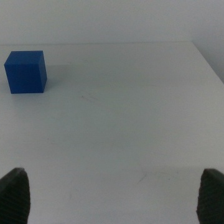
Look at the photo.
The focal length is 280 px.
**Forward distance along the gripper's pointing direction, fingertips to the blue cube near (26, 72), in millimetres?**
325

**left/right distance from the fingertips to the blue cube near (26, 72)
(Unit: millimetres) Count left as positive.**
+121

